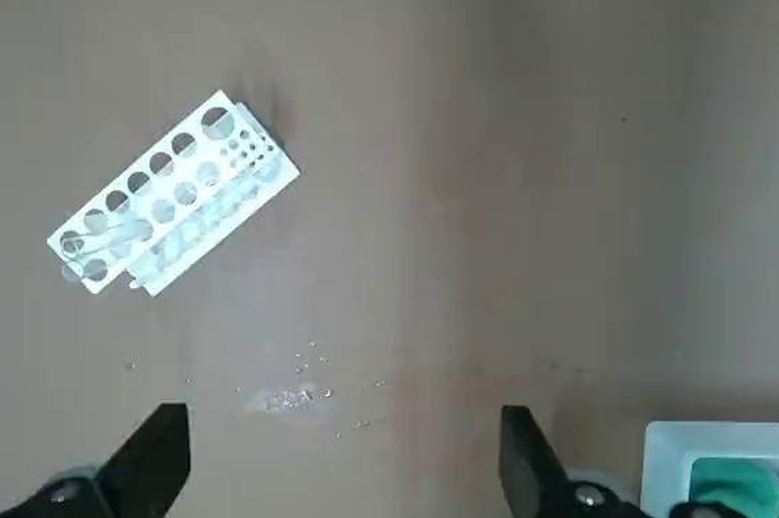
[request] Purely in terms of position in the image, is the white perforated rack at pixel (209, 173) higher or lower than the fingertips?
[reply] Higher
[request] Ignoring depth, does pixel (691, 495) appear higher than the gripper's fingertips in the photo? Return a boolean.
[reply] False
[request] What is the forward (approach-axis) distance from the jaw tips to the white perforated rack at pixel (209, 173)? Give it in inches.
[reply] 14.0
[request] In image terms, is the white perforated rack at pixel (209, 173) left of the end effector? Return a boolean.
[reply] True
